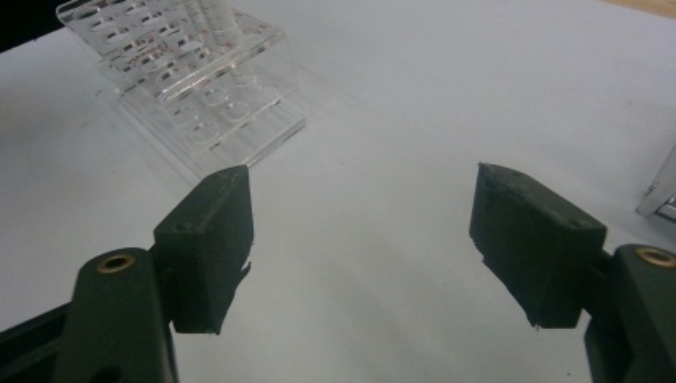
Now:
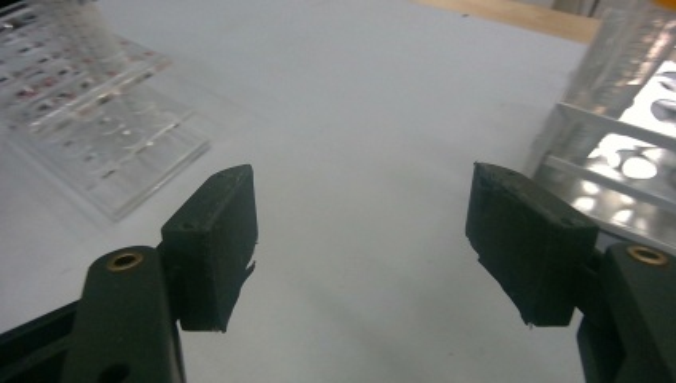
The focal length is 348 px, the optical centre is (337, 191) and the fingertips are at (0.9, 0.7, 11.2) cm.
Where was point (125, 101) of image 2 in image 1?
[231, 73]
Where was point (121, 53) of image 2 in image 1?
[237, 25]
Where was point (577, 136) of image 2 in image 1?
out of view
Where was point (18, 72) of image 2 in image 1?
[140, 40]
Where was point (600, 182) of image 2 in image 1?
out of view
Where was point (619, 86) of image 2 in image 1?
out of view
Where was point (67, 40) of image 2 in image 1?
[185, 10]
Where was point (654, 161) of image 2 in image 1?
out of view
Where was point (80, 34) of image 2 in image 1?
[200, 5]
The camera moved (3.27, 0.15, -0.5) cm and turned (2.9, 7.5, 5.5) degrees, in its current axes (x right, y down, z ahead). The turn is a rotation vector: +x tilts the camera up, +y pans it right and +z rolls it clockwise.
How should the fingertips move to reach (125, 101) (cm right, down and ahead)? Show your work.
Match in image 1: (231, 73)
Lens distortion: small
Without the rotation = (231, 73) rotated by (-2.9, -7.5, -5.5) degrees = (170, 100)
Parallax in x = 170 - 125 = 45 px
Pixels from centre = 170 - 337 = -167 px
Depth = (focal length × move right - pixels from centre × move ahead) / parallax = (348 × 3.27 - (-167) × (-0.5)) / 45 = (1137.96 - 83.5) / 45 = 1054.46 / 45 = 23.4 cm
Right of the camera ≈ -14.5 cm
Down from the camera ≈ -6.1 cm
From the fingertips = (right, down, depth) - fingertips = (-14.5, -6.1, 23.4) - (0.9, 0.7, 11.2) = (-15.4, -6.8, 12.2) cm
Would closing now pinch that exact spot? no
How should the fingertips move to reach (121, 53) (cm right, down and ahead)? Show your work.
Match in image 1: (237, 25)
Lens distortion: small
Without the rotation = (237, 25) rotated by (-2.9, -7.5, -5.5) degrees = (173, 51)
Parallax in x = 173 - 121 = 52 px
Pixels from centre = 173 - 337 = -164 px
Depth = (focal length × move right - pixels from centre × move ahead) / parallax = (348 × 3.27 - (-164) × (-0.5)) / 52 = (1137.96 - 82) / 52 = 1055.96 / 52 = 20.3 cm
Right of the camera ≈ -12.7 cm
Down from the camera ≈ -8.2 cm
From the fingertips = (right, down, depth) - fingertips = (-12.7, -8.2, 20.3) - (0.9, 0.7, 11.2) = (-13.6, -8.9, 9.1) cm
Would closing now pinch that exact spot? no
